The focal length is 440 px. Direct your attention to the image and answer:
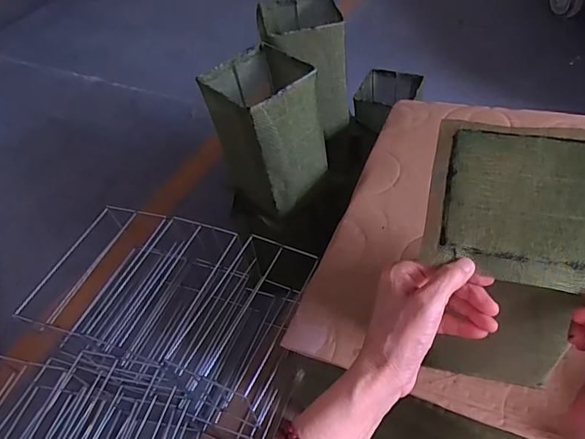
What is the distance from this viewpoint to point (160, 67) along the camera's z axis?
168.9cm

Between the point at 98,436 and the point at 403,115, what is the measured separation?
0.791m

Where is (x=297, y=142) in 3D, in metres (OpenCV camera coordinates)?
(0.009, -0.129, 0.746)

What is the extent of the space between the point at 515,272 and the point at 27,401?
0.816 m

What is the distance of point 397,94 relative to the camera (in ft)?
3.620

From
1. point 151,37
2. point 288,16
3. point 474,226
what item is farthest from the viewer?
point 151,37

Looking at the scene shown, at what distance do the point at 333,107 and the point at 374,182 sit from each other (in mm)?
234

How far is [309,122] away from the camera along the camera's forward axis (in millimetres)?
740

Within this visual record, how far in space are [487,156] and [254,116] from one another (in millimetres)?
367

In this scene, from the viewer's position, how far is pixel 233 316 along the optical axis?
829 mm

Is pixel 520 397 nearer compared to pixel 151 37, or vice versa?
pixel 520 397

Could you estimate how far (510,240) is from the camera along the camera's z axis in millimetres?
326

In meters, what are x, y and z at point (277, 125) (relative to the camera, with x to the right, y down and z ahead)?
(-0.023, -0.147, 0.697)

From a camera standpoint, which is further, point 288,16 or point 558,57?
point 558,57

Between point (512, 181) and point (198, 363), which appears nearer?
point (512, 181)

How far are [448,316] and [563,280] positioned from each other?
0.089m

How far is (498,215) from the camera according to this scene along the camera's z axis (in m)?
0.342

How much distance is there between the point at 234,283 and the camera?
0.815 metres

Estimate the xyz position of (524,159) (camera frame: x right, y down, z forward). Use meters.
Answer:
(0.206, -0.053, 0.377)

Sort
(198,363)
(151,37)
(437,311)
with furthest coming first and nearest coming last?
1. (151,37)
2. (198,363)
3. (437,311)

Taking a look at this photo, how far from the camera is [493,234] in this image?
0.332 metres

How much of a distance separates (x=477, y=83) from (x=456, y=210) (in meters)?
1.407

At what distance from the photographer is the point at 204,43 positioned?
5.899ft
